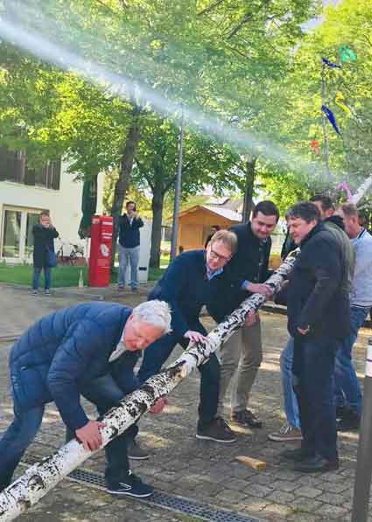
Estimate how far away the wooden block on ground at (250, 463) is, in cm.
538.3
